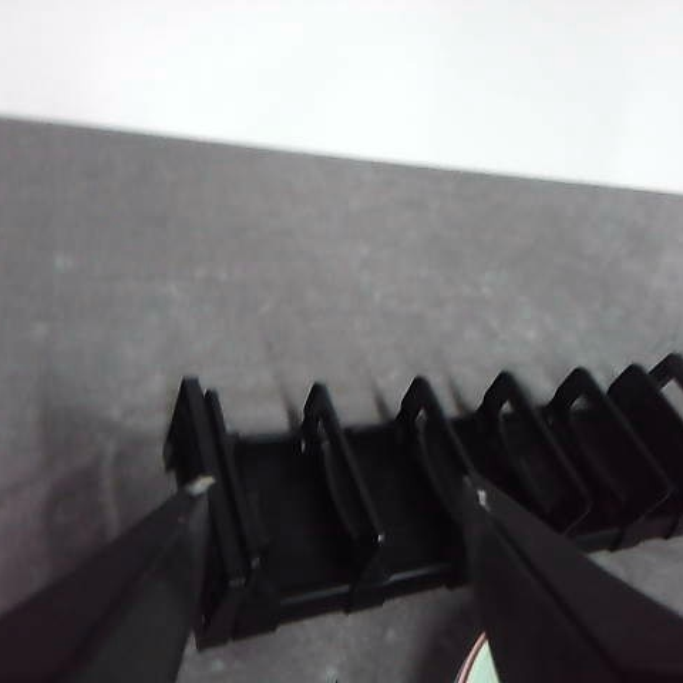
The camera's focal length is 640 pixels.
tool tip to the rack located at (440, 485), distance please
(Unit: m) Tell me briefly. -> The distance from the fingertips to the rack located at (440, 485) is 0.306 meters.
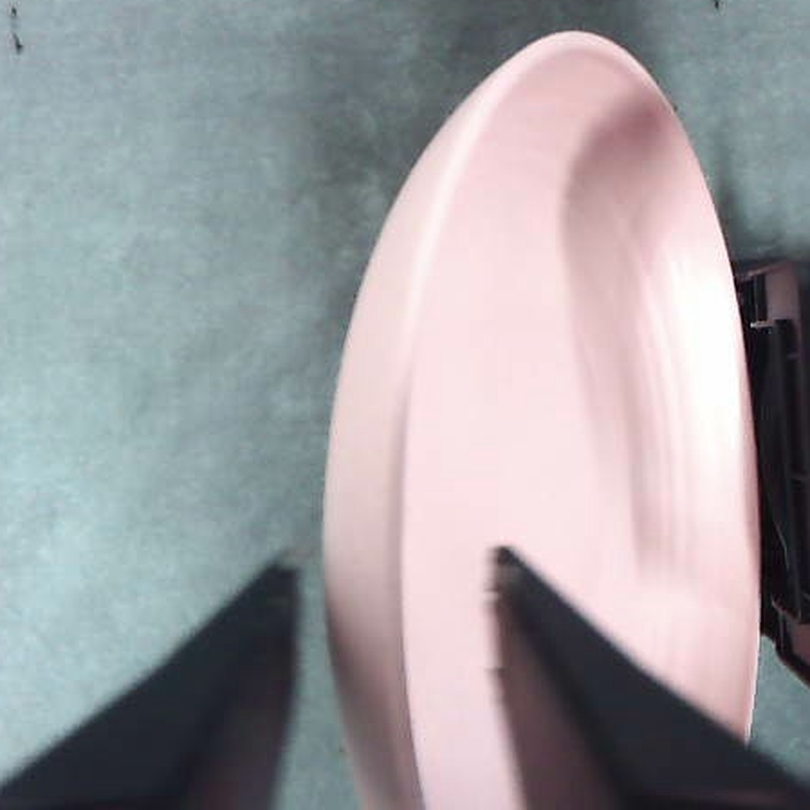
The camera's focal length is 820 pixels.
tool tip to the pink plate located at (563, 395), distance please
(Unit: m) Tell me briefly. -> The distance from the fingertips to the pink plate located at (563, 395) is 0.104 meters.
